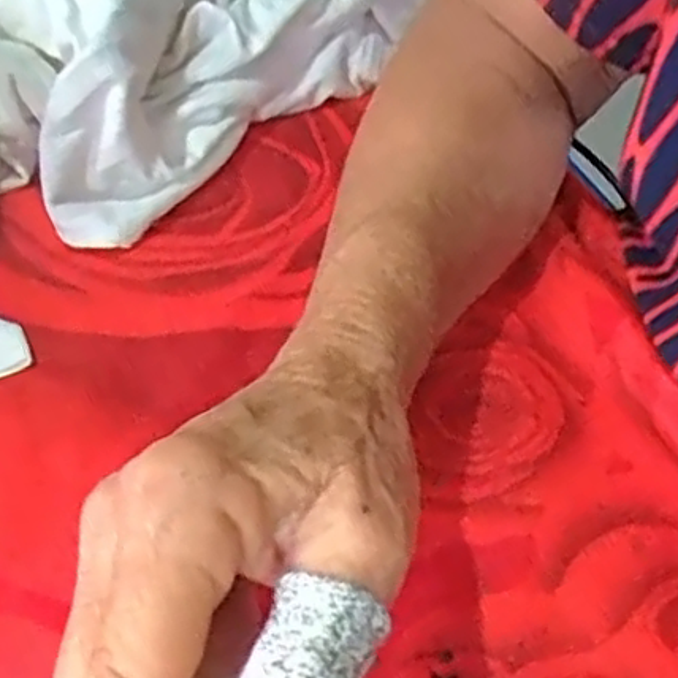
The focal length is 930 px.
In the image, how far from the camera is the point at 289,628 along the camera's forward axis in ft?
0.58

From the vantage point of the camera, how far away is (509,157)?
0.32 m

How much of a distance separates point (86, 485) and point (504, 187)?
0.543 feet

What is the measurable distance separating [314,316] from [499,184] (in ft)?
0.32

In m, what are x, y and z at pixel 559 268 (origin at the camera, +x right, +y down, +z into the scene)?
(0.077, -0.024, 0.342)

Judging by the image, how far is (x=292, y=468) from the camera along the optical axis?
19.4cm

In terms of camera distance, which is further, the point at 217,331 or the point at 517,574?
the point at 217,331

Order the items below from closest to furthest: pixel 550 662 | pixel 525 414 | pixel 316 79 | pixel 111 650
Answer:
pixel 111 650, pixel 550 662, pixel 525 414, pixel 316 79

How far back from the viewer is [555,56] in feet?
1.07

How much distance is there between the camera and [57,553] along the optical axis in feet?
0.84

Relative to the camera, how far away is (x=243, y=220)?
35.1cm

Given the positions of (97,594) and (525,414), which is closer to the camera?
(97,594)

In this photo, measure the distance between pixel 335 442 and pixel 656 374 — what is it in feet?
0.47

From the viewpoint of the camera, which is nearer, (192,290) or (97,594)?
(97,594)

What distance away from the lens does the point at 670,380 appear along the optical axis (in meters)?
0.30

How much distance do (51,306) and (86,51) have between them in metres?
0.09

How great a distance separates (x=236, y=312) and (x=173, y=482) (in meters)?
0.14

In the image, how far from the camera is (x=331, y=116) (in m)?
0.40

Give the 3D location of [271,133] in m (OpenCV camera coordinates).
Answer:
(-0.028, -0.083, 0.384)

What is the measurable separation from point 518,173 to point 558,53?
42 millimetres

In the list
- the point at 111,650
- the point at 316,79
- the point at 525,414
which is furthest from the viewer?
the point at 316,79

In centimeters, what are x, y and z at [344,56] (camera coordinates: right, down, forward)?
(0.1, -11.8, 40.1)

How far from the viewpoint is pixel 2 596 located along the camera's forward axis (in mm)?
247
